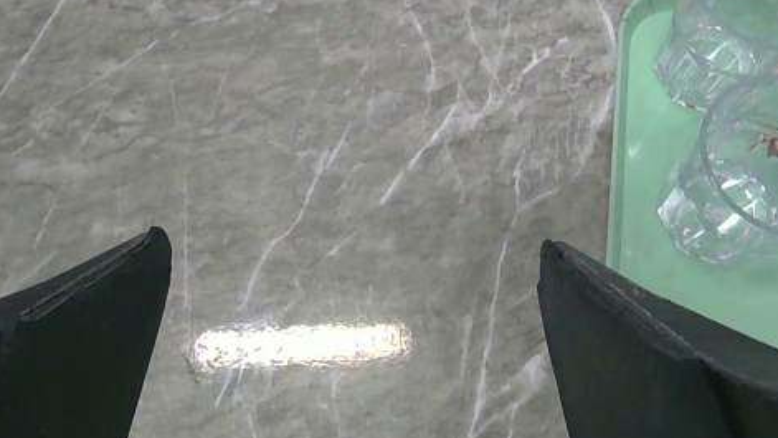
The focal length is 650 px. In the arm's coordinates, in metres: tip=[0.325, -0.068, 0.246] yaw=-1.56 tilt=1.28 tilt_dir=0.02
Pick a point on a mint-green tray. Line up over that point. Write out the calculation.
Mint-green tray: pixel (773, 299)
Going straight down, the gripper lands at: (383, 369)
Gap right in the picture ≈ 0.219 m
Gap up in the picture ≈ 0.038 m
Picture right, in the arm's axes = (cos(yaw), sin(yaw)) = (cos(-1.56), sin(-1.56)) = (0.011, -1.000)
Picture up, in the arm's axes = (-sin(yaw), cos(yaw)) = (1.000, 0.011)
Move = gap right · picture right + gap up · picture up = 0.219 · (0.011, -1.000) + 0.038 · (1.000, 0.011) = (0.040, -0.219) m
Goal = tip + move = (0.325, -0.068) + (0.040, -0.219) = (0.365, -0.287) m
Length of the move = √(0.040² + (-0.219)²) = 0.223 m
Lined up already (within 0.02 m)? 0.223 ≥ 0.02, so no
